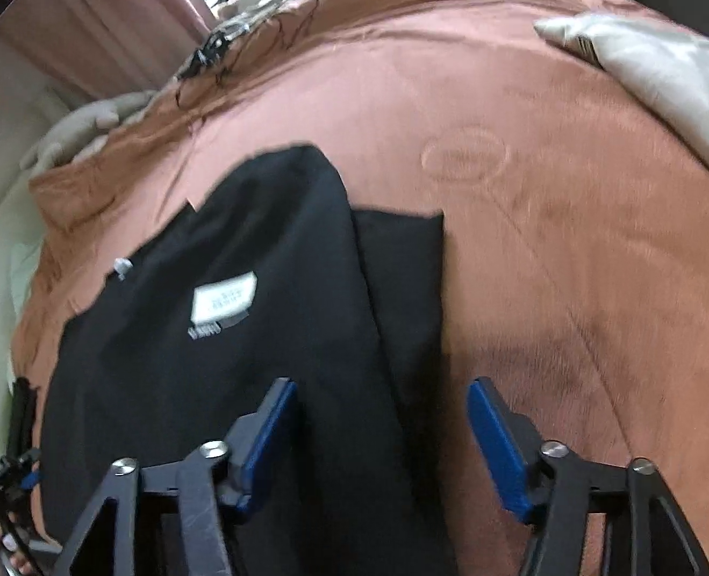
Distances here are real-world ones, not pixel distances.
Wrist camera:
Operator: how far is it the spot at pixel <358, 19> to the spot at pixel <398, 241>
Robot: It comes to 538 millimetres.
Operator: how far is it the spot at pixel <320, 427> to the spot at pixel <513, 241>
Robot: It comes to 120 millimetres.
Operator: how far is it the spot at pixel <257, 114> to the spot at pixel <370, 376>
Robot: It comes to 410 millimetres.
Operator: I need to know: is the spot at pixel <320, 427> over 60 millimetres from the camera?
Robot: yes
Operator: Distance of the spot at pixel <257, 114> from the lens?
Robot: The spot at pixel <257, 114> sits about 394 millimetres away.
